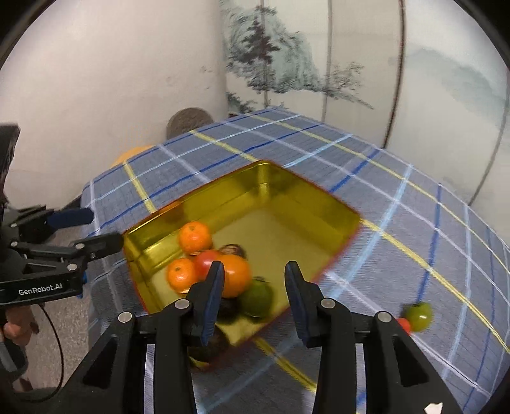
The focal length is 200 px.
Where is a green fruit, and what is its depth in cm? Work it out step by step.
Location: (255, 301)
Opposite edges: (241, 294), (273, 300)
Apparent size = sqrt((273 - 241)**2 + (300 - 294)**2) = 33 px
Physical size ~ 2.8 cm
Depth = focal length * physical size / apparent size = 200 * 2.8 / 33 = 17.0 cm
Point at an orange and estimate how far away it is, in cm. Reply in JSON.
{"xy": [193, 236], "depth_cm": 21.3}
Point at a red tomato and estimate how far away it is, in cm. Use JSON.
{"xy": [204, 259], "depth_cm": 18.3}
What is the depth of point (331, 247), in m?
0.232
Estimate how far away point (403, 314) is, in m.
0.157
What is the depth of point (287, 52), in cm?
91.0
